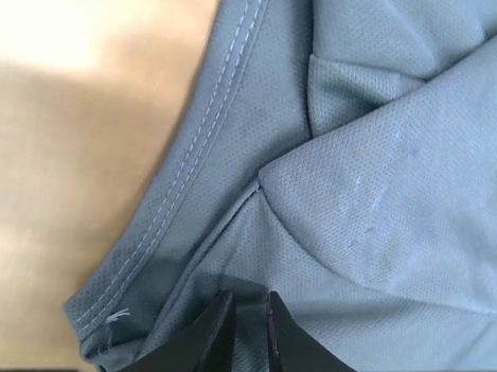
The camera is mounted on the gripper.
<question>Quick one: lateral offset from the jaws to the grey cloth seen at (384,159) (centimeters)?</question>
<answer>Right by 4.7 centimeters.</answer>
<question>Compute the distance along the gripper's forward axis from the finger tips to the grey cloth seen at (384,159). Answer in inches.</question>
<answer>About 1.3 inches.</answer>
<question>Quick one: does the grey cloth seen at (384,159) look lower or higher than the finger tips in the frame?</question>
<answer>Higher.</answer>
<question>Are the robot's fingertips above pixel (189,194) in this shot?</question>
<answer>No.</answer>
